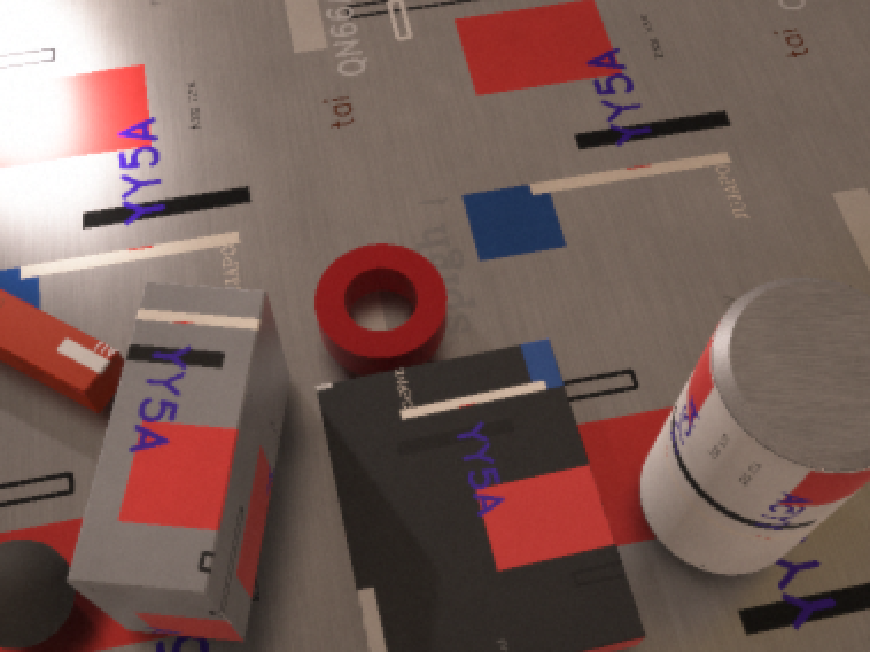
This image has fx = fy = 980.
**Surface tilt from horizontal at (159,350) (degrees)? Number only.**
0

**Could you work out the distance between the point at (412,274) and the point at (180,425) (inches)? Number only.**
5.3

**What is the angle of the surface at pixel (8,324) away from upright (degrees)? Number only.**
90

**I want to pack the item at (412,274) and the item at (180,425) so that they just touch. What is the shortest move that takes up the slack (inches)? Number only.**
0.8

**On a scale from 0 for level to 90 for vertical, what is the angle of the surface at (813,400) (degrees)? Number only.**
0

